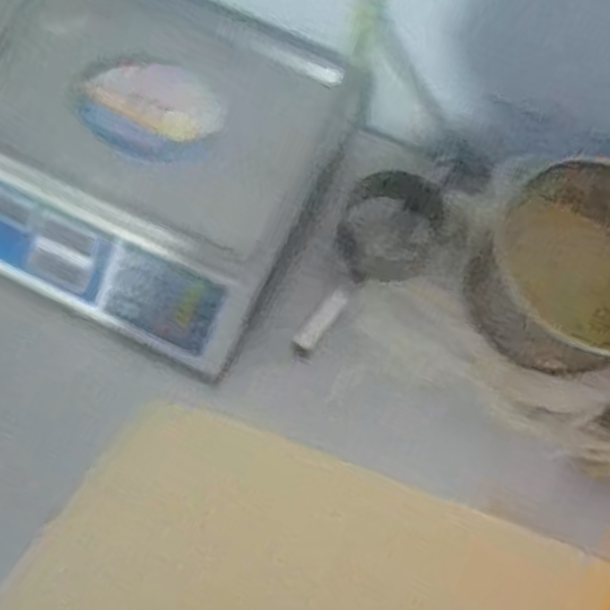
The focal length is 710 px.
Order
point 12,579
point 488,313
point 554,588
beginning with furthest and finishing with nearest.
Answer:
point 488,313 → point 554,588 → point 12,579

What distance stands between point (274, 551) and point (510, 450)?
0.26m

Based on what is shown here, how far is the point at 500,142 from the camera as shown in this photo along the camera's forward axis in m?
0.74

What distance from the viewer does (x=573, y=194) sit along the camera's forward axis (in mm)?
724

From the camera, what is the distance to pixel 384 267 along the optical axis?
2.447 feet

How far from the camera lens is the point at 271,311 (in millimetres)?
746

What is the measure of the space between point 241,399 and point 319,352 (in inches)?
3.69

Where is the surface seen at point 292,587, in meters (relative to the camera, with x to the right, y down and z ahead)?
(-0.012, 0.269, 0.666)

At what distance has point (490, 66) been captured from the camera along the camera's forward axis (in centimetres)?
69.9

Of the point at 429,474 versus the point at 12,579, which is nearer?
the point at 12,579

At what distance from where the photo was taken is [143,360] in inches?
27.72

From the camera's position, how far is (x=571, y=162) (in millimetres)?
717

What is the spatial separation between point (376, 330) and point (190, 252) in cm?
21.0

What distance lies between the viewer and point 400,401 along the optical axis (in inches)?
29.46

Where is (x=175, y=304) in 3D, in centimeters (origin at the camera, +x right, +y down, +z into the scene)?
(-12.4, 0.0, 67.4)

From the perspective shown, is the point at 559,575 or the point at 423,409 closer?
the point at 559,575

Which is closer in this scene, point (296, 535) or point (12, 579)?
point (12, 579)

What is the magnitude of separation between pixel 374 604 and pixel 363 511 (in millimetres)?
87

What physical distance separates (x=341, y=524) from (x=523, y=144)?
411mm

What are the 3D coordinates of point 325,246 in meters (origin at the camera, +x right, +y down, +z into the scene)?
(0.021, -0.061, 0.771)

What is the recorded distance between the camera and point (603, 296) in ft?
2.40

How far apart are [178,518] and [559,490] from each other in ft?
1.23

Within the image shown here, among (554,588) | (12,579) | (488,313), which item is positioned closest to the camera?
(12,579)
